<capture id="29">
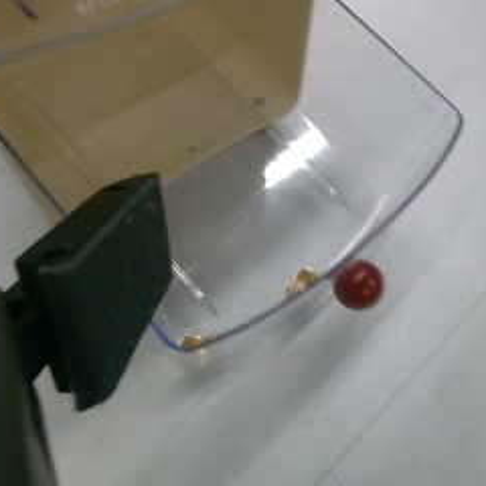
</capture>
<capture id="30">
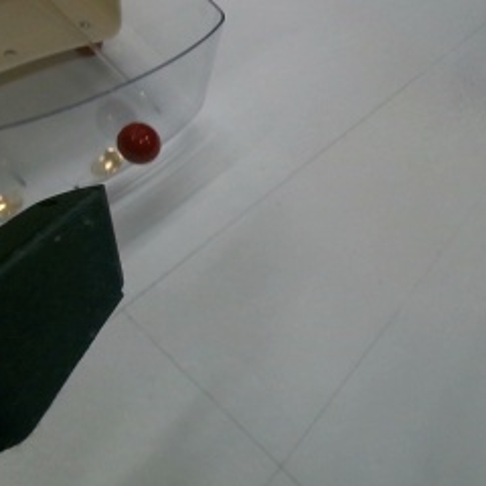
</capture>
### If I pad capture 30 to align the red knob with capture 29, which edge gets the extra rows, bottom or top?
Top

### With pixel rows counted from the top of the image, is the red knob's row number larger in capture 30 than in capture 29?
No

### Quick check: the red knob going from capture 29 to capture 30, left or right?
Left

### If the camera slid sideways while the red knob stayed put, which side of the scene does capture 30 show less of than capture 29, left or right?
Left

